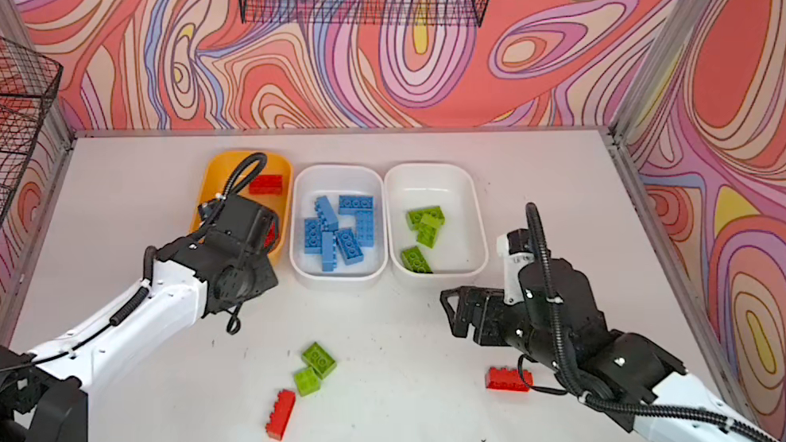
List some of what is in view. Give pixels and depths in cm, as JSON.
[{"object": "extra blue lego in bin", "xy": [366, 221], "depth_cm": 107.8}, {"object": "blue lego left cluster", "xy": [312, 230], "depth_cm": 105.0}, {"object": "red lego", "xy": [280, 412], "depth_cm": 83.8}, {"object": "blue lego upper pair", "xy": [327, 213], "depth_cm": 107.8}, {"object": "blue lego mid right", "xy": [346, 204], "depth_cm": 108.8}]
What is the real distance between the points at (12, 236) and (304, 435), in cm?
64.9
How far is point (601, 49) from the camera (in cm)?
114.8
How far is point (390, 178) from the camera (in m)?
1.085
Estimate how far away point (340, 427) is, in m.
0.851
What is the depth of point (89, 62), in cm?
114.7
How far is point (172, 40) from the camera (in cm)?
112.2
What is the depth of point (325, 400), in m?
0.881
